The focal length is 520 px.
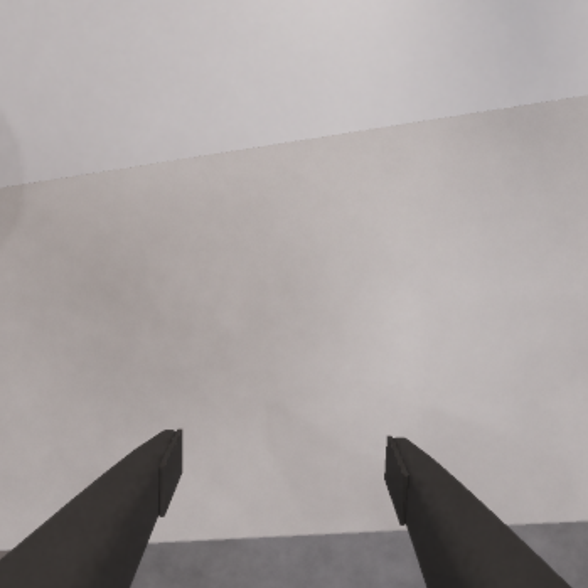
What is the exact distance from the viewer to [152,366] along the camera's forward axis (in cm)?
24.0

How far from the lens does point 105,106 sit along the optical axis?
0.225m

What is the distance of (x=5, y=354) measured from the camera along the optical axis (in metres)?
0.240

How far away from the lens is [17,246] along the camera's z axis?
0.234 metres

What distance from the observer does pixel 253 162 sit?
227 millimetres

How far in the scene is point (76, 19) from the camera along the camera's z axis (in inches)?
8.70

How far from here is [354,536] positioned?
118.0 centimetres

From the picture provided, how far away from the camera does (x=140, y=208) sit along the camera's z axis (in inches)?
9.08
